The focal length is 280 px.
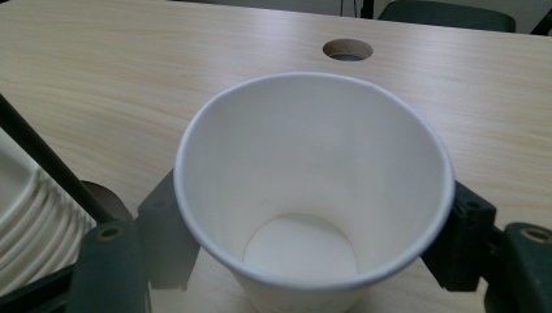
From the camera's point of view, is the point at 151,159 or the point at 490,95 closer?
the point at 151,159

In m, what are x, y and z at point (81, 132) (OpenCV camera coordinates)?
(-0.146, -0.018, 0.212)

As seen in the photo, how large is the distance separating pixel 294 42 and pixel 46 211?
0.856ft

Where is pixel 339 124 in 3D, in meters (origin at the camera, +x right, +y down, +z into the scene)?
(0.022, -0.011, 0.096)

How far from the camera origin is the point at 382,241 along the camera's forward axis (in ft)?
0.296

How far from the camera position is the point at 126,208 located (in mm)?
162

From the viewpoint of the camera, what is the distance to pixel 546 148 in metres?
0.182

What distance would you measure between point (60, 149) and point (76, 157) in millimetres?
18

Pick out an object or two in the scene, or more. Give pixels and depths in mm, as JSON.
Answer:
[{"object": "upright white paper cup", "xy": [313, 196], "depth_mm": 128}]

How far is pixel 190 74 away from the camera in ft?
0.855

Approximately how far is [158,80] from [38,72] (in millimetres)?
132

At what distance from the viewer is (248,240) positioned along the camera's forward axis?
127mm

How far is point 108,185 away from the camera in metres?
0.174

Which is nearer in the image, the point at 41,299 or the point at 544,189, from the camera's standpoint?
the point at 41,299

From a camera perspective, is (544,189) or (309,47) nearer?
(544,189)

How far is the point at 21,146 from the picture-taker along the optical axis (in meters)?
0.096

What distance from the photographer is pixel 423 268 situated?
132 mm

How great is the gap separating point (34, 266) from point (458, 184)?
0.479 ft
